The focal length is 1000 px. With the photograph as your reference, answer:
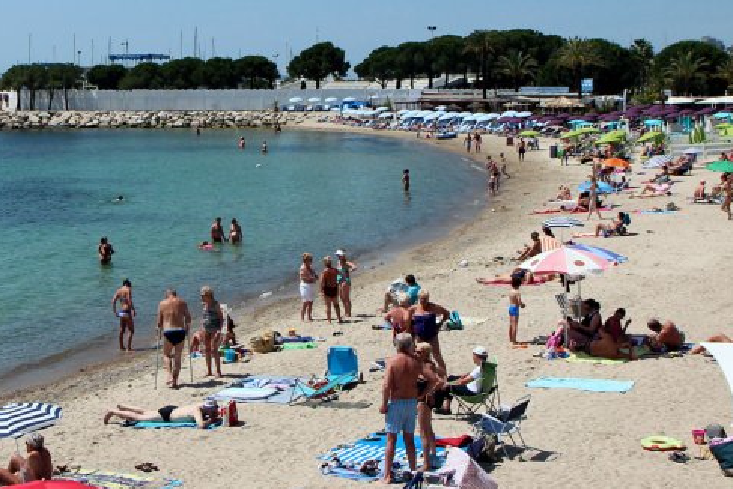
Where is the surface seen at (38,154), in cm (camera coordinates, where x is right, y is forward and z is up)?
(-2336, 6883, 633)

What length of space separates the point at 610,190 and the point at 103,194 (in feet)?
70.0

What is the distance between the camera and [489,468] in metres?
10.1

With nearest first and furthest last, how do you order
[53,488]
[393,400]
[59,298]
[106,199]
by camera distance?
[53,488] < [393,400] < [59,298] < [106,199]

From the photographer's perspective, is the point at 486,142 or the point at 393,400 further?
the point at 486,142

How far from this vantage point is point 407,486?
30.4ft

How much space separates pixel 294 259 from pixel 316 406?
1510 centimetres

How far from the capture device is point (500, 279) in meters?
21.6

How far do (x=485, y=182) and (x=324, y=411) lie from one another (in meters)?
35.8

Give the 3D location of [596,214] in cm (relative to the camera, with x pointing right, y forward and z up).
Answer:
(673, 3089, 96)

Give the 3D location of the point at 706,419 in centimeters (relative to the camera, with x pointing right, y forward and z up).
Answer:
(359, 1156, -183)

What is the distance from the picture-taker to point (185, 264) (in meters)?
26.8

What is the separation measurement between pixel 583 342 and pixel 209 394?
17.2ft

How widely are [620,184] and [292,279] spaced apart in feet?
55.3

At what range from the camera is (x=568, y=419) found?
11.7 metres

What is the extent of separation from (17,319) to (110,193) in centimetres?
2473

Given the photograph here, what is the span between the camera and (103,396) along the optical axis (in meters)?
14.3

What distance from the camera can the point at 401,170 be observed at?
55.0m

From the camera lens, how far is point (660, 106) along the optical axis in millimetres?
72960

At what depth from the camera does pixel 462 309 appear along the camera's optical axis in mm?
18986

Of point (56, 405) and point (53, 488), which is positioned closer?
point (53, 488)

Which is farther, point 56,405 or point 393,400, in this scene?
point 56,405

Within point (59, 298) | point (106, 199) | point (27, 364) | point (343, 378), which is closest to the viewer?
point (343, 378)
